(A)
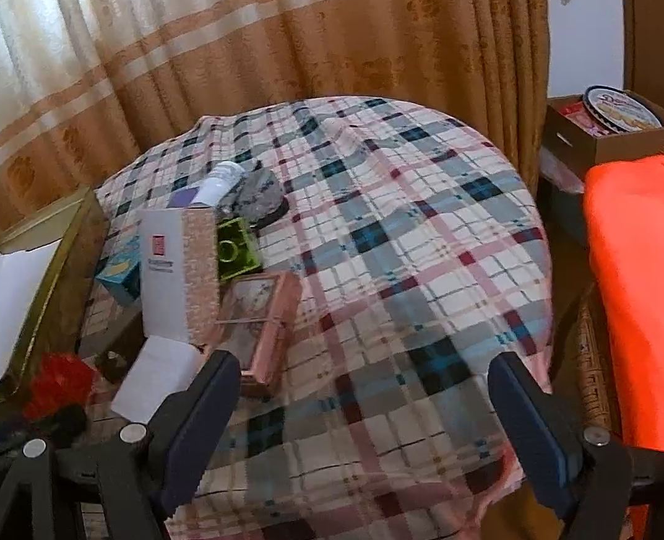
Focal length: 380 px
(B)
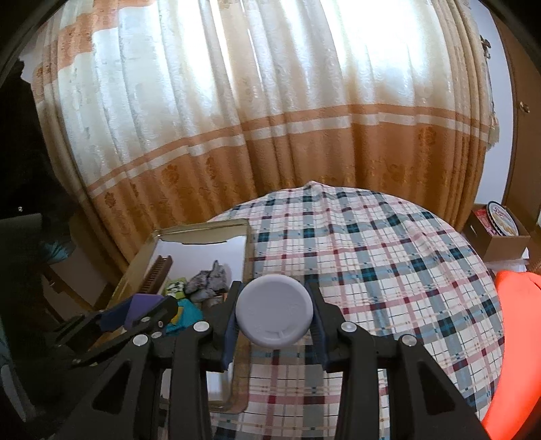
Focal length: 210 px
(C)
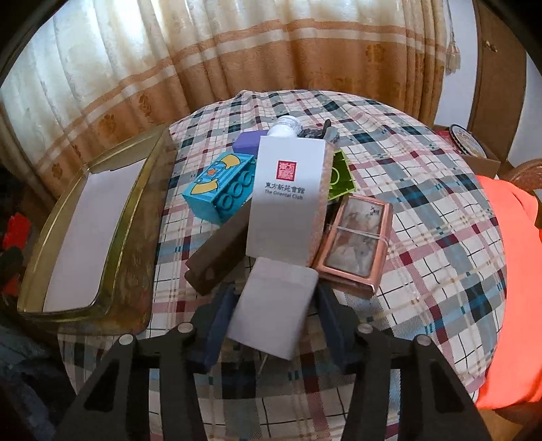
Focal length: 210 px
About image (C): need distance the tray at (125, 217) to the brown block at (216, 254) Roughly 3.2 inches.
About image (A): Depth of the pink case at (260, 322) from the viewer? Roughly 7.6 inches.
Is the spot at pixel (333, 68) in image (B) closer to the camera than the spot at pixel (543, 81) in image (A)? Yes.
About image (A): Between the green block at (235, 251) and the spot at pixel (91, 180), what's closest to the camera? The green block at (235, 251).
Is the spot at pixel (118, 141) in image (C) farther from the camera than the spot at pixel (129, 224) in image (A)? Yes.
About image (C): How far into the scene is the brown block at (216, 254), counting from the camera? Roughly 5.1 inches.
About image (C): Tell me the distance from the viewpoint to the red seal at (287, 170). Roughly 4.4 inches.
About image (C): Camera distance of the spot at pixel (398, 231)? Roughly 5.4 inches.
